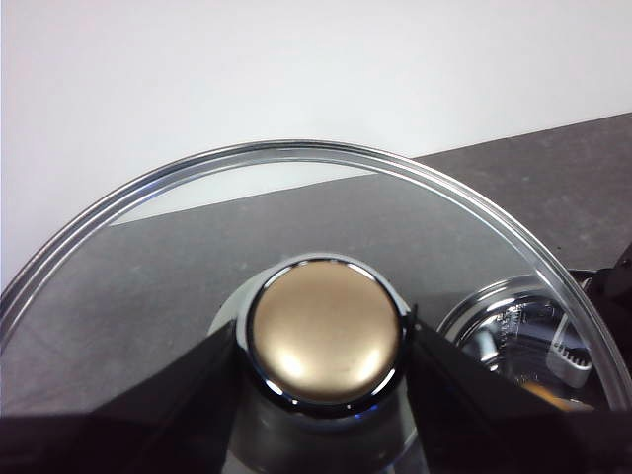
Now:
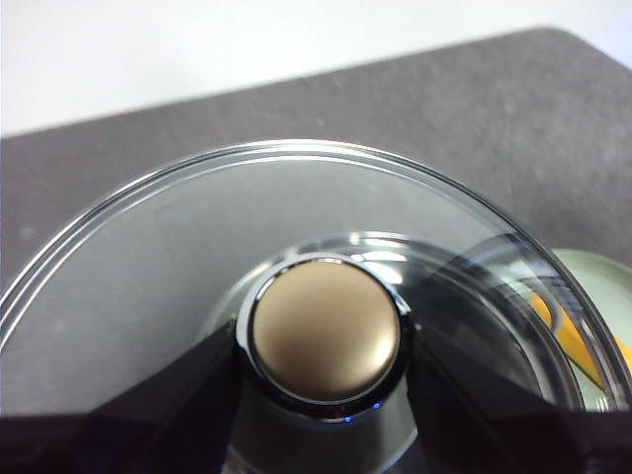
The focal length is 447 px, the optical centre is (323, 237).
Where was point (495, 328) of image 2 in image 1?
out of view
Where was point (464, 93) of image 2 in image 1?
out of view
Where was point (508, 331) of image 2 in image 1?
out of view
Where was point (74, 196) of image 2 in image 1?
[314, 230]
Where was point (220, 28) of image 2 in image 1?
[438, 100]
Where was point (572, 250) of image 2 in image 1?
out of view
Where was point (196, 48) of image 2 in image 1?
[416, 117]
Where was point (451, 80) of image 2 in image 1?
out of view
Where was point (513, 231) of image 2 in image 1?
out of view
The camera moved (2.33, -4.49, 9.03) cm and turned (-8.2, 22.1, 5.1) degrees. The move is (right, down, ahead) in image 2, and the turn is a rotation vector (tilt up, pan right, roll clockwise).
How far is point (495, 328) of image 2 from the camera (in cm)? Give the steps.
Same point in image 1: out of view, so can't triangulate
Depth ≈ 16.7 cm
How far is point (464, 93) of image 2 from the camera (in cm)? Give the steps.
Same point in image 1: out of view, so can't triangulate
Depth ≈ 75.2 cm
